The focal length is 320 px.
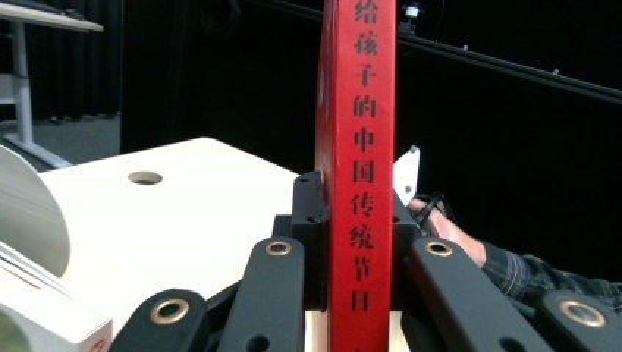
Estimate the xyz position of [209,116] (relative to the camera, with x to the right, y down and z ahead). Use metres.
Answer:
(-0.536, -0.314, 1.672)

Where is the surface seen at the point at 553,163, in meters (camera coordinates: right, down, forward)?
(0.838, -0.044, 1.090)

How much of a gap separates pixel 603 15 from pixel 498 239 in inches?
31.51

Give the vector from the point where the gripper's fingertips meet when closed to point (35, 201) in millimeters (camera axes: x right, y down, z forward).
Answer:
(-139, 5, 35)

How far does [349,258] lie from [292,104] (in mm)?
1437

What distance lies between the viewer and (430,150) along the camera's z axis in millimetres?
1253

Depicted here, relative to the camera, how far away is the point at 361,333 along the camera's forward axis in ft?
0.219

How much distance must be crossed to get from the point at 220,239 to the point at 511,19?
4.018 ft

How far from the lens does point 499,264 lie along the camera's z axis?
0.413 meters

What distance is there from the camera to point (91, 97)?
7.616 feet

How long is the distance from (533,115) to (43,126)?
9.001ft

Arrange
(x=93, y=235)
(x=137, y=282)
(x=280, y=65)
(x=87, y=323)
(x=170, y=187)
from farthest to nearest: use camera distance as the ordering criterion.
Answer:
1. (x=280, y=65)
2. (x=170, y=187)
3. (x=93, y=235)
4. (x=137, y=282)
5. (x=87, y=323)

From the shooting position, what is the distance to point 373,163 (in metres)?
0.066

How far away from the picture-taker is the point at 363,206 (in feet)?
0.217

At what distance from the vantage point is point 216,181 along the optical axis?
1.794ft

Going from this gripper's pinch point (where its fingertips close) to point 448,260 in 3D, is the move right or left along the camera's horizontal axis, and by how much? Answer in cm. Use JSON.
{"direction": "right", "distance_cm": 2.0}

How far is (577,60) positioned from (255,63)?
1.230 metres

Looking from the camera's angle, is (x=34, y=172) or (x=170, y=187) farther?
(x=170, y=187)

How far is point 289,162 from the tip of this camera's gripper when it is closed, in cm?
142.2

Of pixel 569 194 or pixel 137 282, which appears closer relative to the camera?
pixel 137 282

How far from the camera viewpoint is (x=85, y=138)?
2.115 metres

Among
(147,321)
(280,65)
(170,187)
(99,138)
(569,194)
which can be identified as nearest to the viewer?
(147,321)

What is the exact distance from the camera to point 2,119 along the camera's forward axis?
6.829 feet

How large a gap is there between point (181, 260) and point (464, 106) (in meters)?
1.134

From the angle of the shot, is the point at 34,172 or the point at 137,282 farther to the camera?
the point at 137,282

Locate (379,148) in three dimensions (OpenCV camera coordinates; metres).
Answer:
(0.014, -0.006, 0.066)

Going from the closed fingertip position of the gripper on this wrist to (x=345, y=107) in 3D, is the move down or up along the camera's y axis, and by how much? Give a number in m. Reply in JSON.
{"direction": "up", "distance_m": 0.022}
